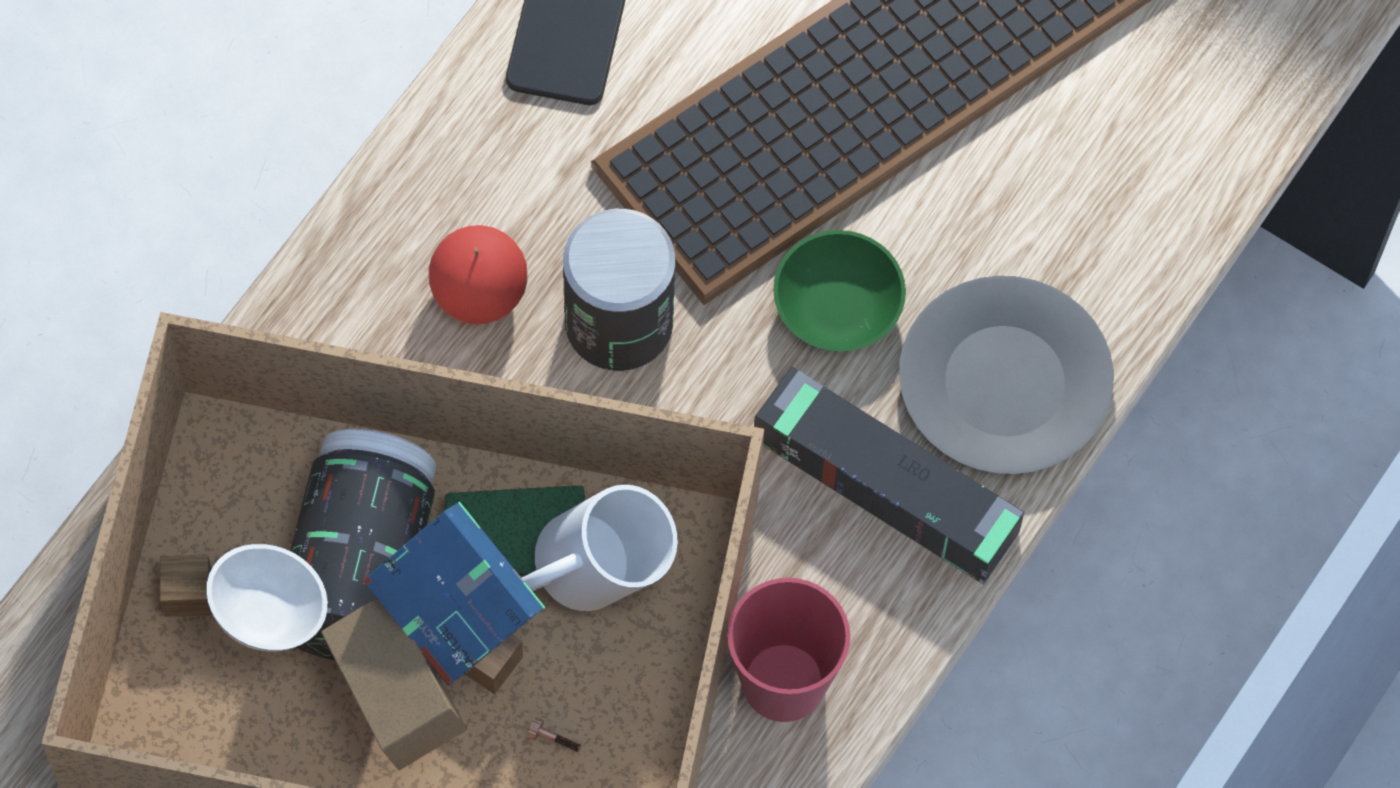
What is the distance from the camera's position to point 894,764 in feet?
11.961

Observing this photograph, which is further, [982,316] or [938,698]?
[938,698]

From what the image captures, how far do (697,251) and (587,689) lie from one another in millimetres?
318

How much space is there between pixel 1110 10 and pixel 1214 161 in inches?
5.15

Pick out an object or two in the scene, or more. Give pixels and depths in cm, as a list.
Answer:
- box [453,593]: 267.2 cm
- bowl [839,290]: 290.6 cm

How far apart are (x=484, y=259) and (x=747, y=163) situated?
20.7 centimetres

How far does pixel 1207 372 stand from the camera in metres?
3.790

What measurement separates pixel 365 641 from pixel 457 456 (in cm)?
20.4

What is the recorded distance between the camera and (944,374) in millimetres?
2883

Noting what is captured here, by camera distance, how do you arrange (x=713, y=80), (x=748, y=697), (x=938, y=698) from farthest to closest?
(x=938, y=698) > (x=713, y=80) > (x=748, y=697)

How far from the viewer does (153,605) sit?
281.1 cm

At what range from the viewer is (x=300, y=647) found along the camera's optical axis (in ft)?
9.125

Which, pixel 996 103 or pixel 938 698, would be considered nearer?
pixel 996 103

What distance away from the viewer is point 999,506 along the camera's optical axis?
280.7 cm

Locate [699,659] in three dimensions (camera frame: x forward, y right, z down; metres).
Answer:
(2.803, 0.000, 0.175)

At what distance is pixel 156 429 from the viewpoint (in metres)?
2.794

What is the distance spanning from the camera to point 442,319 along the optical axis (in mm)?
2897

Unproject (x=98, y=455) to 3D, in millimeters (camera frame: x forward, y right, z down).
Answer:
(3741, -529, 54)
